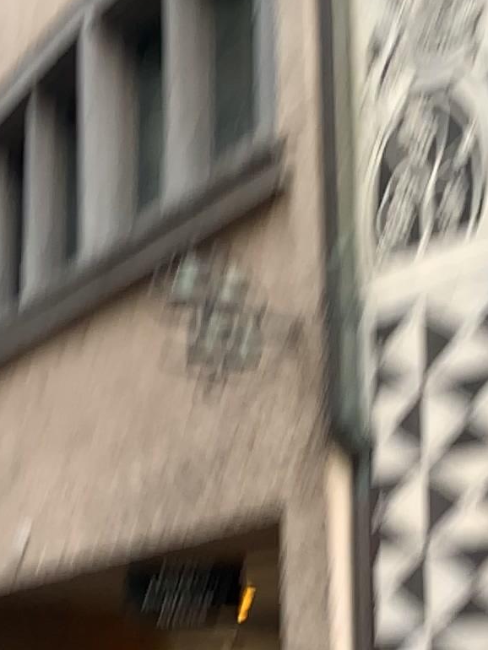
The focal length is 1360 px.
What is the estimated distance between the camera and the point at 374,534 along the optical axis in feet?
14.2

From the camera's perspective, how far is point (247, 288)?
5031mm

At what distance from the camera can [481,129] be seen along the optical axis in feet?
14.1

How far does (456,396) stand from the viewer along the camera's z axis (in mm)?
4157

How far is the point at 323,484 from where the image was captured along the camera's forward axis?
4.53 meters

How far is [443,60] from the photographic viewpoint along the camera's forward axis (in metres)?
4.49

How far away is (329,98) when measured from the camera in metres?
4.91

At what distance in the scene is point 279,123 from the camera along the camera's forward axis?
5064 mm
